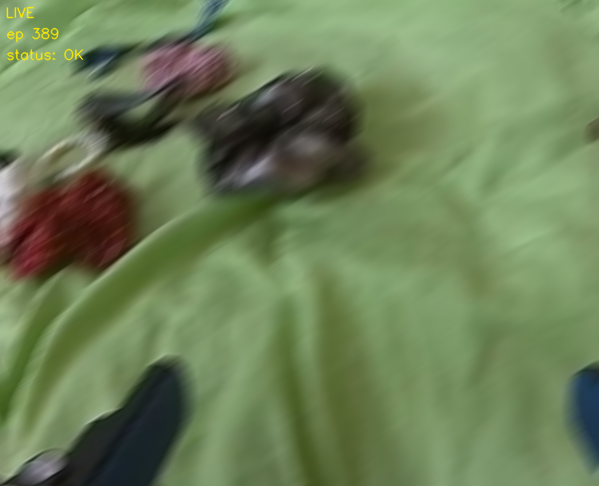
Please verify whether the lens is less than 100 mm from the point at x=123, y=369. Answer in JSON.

{"value": false}

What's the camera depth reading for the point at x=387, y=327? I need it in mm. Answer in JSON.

{"value_mm": 196}

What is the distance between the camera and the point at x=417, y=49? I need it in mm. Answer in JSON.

{"value_mm": 390}

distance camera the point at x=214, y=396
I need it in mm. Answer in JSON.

{"value_mm": 191}

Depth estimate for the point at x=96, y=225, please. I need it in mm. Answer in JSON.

{"value_mm": 268}

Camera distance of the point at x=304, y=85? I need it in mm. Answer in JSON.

{"value_mm": 265}

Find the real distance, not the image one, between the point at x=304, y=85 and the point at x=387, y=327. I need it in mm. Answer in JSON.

{"value_mm": 146}

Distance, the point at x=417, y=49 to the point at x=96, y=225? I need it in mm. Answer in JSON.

{"value_mm": 297}

